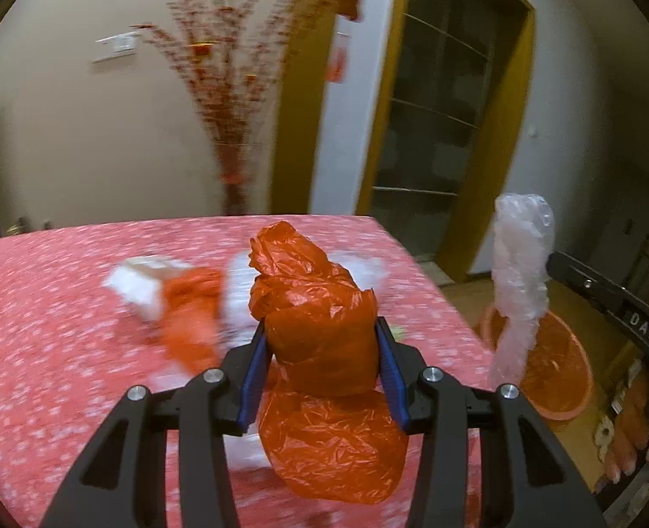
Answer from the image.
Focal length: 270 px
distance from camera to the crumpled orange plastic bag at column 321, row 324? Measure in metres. 0.102 m
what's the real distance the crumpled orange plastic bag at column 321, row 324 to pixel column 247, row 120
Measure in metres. 0.556 m
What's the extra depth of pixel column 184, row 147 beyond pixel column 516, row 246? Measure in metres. 0.654 m
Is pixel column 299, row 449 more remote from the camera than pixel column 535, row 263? Nope
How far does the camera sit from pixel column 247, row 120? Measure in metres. 0.510 m
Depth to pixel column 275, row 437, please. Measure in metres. 0.097 m
